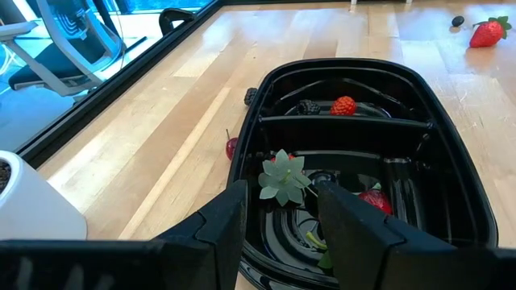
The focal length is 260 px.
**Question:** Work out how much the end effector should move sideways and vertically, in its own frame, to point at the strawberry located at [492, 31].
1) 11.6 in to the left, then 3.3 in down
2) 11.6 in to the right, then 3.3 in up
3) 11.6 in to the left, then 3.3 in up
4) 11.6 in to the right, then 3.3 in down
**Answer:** 2

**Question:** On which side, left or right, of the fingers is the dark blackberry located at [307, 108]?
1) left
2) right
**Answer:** 2

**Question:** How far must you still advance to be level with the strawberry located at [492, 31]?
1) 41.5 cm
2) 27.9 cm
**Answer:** 2

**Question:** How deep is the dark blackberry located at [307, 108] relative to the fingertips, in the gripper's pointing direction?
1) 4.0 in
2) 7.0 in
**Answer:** 2

